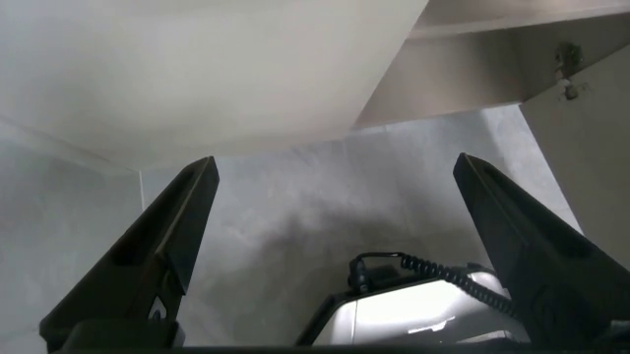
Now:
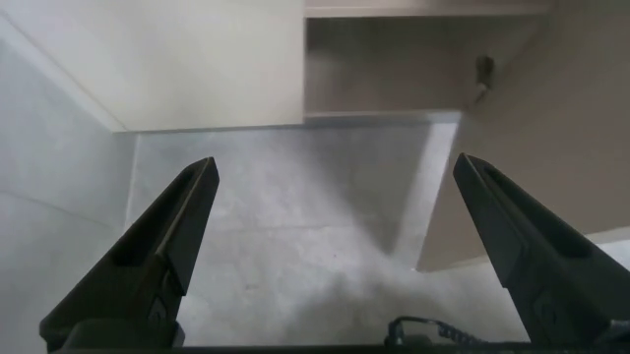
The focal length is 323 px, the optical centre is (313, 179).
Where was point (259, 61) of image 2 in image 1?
[316, 102]
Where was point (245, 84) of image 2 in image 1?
[290, 123]
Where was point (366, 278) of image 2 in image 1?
hidden
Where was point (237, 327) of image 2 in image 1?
out of view
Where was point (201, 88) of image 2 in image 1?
[232, 136]
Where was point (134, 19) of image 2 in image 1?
[154, 92]
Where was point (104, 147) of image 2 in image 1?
[108, 206]
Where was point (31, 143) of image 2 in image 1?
[31, 259]
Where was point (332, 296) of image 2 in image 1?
hidden
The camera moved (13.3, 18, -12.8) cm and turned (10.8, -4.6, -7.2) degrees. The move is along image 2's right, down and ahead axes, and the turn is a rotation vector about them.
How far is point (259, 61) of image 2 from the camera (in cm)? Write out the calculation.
Same point in image 1: (316, 102)
Lens distortion: small
With the camera's turn undone = (316, 102) rotated by (-10.8, 4.6, 7.2) degrees = (347, 167)
Parallax in y = 167 − 61 = 106 px
Pixels from centre = 167 − 179 = -12 px
Depth = (focal length × move down − pixels from centre × move ahead) ÷ parallax = (323 × 18 − (-12) × (-12.8)) ÷ 106 = (5814 − 153.6) ÷ 106 = 5660.4 ÷ 106 = 53.4 cm
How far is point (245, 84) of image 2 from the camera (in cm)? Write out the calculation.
Same point in image 1: (290, 123)
Lens distortion: small
With the camera's turn undone = (290, 123) rotated by (-10.8, 4.6, 7.2) degrees = (319, 184)
Parallax in y = 184 − 84 = 100 px
Pixels from centre = 184 − 179 = 5 px
Depth = (focal length × move down − pixels from centre × move ahead) ÷ parallax = (323 × 18 − 5 × (-12.8)) ÷ 100 = (5814 − (-64)) ÷ 100 = 5878 ÷ 100 = 58.8 cm
